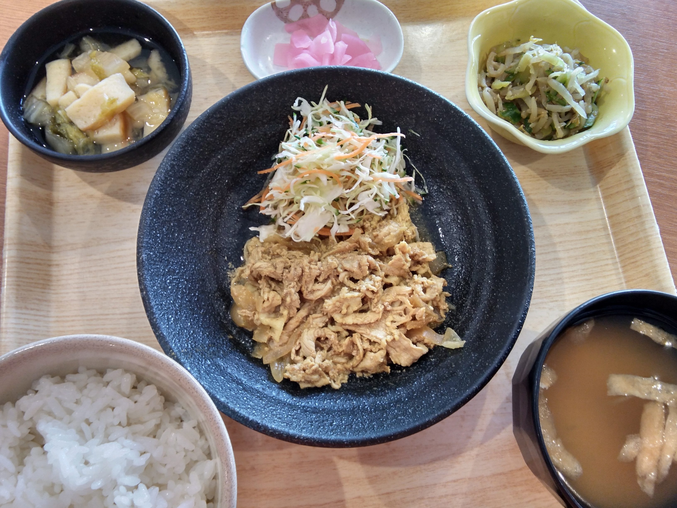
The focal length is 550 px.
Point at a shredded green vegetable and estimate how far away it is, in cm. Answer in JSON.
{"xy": [332, 172], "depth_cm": 32.0}
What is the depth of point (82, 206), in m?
0.333
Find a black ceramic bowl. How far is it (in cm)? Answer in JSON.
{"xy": [221, 232], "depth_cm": 33.1}
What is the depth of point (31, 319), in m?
0.308
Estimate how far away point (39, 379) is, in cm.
23.9
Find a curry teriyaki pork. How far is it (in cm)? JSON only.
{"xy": [342, 303], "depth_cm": 30.1}
